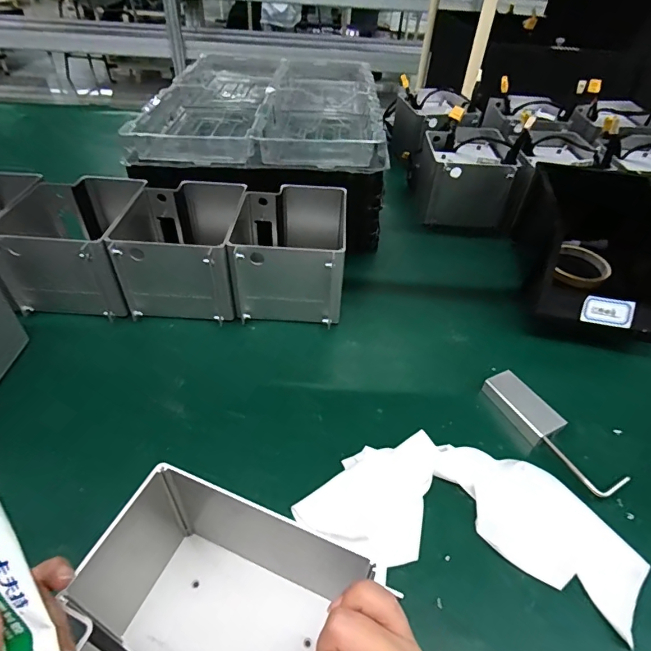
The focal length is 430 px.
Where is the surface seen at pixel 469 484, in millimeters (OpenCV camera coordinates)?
(127, 140, 376)

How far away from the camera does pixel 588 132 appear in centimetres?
75.6

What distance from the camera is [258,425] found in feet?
1.369

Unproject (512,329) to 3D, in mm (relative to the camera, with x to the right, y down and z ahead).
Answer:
(231, 5, 528)

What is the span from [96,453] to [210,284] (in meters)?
0.205

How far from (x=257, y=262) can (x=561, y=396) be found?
0.362 metres

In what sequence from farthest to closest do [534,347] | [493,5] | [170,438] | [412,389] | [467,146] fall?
[493,5]
[467,146]
[534,347]
[412,389]
[170,438]

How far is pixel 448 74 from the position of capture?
1383 mm

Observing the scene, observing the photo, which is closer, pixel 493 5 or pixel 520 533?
pixel 520 533

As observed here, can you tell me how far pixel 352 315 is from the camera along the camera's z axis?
21.09 inches

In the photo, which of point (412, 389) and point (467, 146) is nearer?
point (412, 389)

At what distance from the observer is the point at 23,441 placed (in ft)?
1.275

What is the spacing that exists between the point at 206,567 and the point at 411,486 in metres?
0.177

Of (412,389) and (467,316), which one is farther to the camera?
(467,316)

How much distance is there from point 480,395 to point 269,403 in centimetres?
22.4

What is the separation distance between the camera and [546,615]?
0.314m

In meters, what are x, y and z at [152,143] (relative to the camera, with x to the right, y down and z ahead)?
(-0.253, -0.265, 0.624)

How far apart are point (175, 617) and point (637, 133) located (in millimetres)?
913

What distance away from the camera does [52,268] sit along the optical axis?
0.481 meters

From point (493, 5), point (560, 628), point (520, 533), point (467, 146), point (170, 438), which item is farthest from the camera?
point (493, 5)

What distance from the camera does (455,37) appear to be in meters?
1.321

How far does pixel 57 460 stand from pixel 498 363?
0.455 meters

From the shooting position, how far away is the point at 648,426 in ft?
1.426
